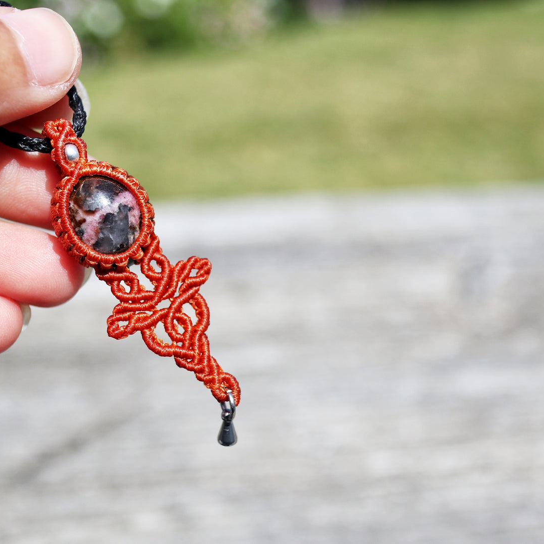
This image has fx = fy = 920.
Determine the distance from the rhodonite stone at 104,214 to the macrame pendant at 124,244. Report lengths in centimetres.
0.7 centimeters
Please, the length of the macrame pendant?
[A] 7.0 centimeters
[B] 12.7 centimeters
[A]
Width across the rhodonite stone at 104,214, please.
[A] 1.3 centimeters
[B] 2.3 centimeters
[A]
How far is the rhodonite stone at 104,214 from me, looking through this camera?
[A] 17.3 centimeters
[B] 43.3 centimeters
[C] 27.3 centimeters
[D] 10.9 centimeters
[A]
